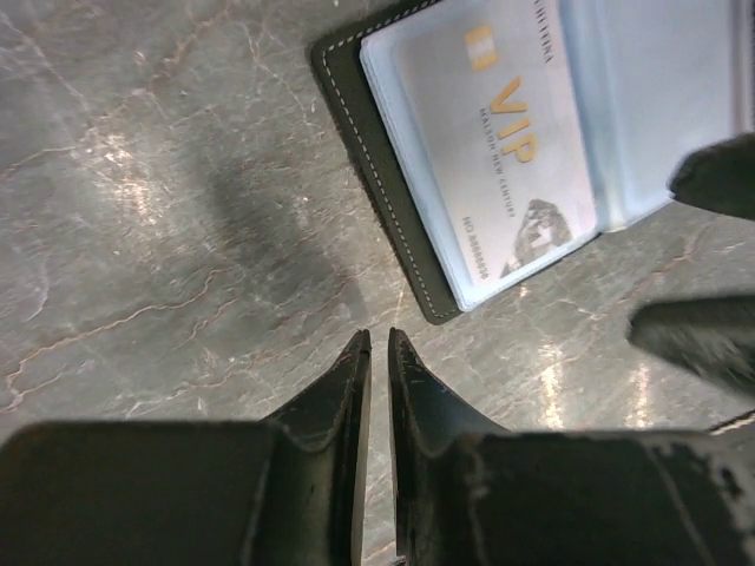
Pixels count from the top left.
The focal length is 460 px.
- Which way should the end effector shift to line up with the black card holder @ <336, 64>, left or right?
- Looks like left.
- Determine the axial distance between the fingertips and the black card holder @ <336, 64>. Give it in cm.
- 5.1 cm.
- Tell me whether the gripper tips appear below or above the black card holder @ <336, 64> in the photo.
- The gripper tips appear below the black card holder @ <336, 64> in the photo.
